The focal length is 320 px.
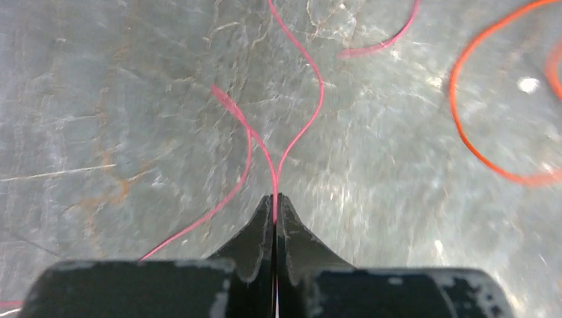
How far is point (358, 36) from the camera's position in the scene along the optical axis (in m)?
0.15

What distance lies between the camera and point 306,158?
0.17m

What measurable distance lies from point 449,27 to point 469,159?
0.07m

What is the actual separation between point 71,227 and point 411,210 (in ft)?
0.63

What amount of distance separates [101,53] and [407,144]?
0.16m

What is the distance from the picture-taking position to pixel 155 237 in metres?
0.18

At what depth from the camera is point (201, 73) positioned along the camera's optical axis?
15.6 centimetres

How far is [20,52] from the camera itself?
0.492 feet

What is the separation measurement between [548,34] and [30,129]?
0.849 feet

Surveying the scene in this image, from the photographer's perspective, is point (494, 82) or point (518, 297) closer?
point (494, 82)

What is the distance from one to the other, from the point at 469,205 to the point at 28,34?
242mm

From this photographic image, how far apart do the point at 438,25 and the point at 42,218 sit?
23.1cm

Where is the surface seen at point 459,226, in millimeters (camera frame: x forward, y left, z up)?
(187, -104, -39)

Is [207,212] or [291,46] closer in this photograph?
[291,46]

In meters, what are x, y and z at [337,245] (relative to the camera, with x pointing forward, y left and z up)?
(0.189, -0.033, -0.051)

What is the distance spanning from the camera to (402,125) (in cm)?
16.6

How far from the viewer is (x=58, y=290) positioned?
31 millimetres

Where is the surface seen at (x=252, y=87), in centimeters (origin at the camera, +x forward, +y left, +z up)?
(15.8, 1.4, 3.5)

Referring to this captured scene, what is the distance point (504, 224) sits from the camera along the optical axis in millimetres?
187

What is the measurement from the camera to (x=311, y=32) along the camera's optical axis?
15.1cm

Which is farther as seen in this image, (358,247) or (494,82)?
(358,247)
